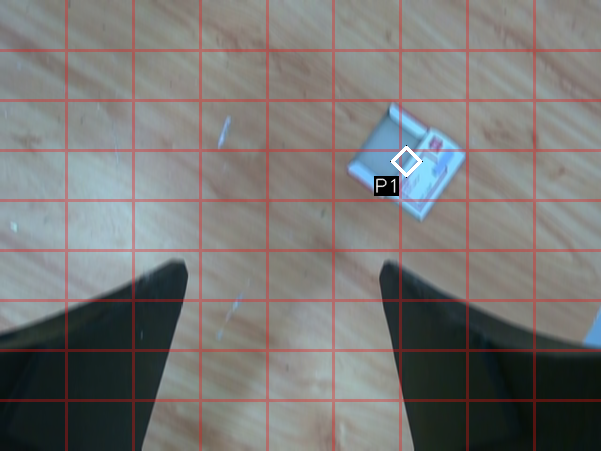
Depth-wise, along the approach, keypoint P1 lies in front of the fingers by 6.4 inches.
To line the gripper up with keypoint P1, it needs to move 3.9 inches right.
